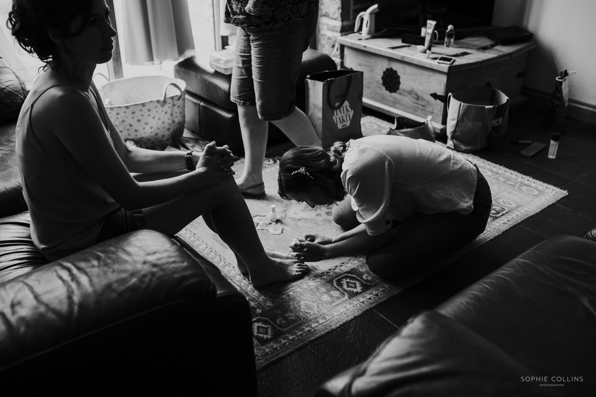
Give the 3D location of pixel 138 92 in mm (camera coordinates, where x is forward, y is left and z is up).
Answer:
(2818, 887, 593)

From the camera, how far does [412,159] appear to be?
164 cm

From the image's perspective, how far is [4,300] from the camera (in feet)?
2.97

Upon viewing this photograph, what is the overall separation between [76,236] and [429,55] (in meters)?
2.23

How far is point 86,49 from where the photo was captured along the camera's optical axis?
121 centimetres

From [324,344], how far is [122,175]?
2.48ft

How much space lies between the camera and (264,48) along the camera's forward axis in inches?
79.4

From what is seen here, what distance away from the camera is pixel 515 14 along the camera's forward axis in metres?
3.30

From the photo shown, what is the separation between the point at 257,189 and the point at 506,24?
7.26ft

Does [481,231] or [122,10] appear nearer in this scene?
[481,231]

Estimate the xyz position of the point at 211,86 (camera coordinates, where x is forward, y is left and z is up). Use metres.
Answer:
(2.72, 0.46, 0.60)

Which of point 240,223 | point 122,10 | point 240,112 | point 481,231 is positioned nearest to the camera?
point 240,223

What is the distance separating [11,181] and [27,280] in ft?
2.96

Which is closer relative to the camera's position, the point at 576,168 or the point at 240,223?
the point at 240,223

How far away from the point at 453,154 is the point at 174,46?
1.93 m

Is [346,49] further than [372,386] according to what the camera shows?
Yes

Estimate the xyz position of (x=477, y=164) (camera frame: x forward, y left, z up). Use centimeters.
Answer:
(258, -92, 17)

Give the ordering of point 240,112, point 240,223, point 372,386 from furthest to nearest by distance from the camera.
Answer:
point 240,112, point 240,223, point 372,386

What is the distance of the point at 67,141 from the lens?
1.17 meters

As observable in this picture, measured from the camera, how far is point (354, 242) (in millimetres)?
1769

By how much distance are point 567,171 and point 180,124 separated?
2.04m

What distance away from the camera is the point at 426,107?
9.59 ft

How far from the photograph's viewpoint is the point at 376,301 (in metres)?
1.68
